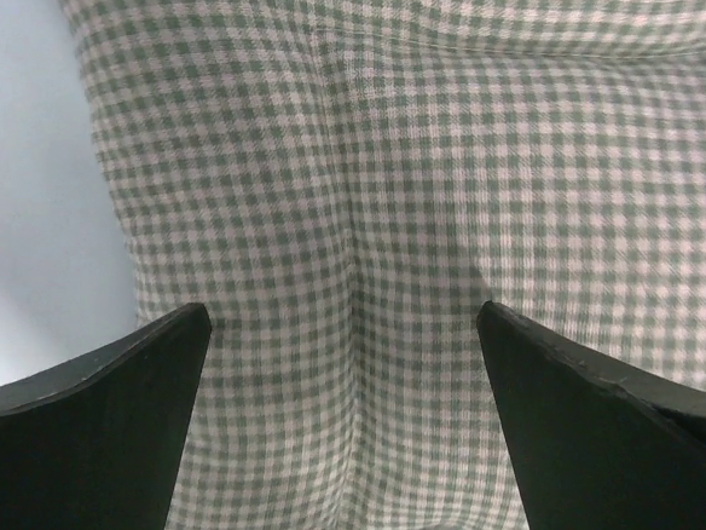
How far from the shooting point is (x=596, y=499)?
0.082 meters

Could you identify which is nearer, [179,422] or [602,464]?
[602,464]

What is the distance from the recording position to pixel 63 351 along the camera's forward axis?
204mm

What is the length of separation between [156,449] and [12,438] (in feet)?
0.164

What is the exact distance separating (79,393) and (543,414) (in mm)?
92

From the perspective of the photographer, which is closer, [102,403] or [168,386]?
[102,403]

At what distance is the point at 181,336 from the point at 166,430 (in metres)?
0.024

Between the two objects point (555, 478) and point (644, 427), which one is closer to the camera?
point (644, 427)

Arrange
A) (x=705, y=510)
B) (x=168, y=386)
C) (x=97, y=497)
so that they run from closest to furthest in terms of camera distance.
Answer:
(x=705, y=510) < (x=97, y=497) < (x=168, y=386)

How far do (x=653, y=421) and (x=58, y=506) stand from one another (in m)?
0.090

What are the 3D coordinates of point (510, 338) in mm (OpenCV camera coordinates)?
(40, 19, 123)

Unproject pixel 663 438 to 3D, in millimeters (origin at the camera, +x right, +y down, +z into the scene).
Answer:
(42, 23, 64)

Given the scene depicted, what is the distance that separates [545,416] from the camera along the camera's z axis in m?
0.102

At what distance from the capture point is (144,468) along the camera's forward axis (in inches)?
4.06

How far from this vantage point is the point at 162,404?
0.113m

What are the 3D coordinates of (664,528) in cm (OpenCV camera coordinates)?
(4.5, 3.8, 6.8)

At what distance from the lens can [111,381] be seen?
0.089 metres

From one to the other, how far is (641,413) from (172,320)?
105 mm

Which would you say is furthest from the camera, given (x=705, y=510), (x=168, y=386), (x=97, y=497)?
(x=168, y=386)

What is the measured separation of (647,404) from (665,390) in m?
0.011

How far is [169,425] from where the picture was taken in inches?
4.63

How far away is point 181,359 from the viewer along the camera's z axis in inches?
4.94

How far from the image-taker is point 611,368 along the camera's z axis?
9.1 centimetres
